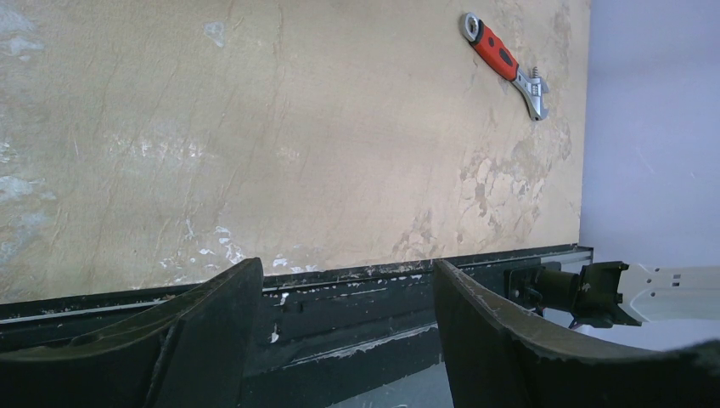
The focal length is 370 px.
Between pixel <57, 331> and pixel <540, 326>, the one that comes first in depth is pixel <540, 326>.
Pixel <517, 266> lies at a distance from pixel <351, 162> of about 364 mm.
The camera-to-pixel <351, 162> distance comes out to 351 mm.
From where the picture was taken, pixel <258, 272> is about 145 mm away.
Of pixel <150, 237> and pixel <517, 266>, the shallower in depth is pixel <150, 237>.
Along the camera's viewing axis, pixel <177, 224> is 250 mm out.
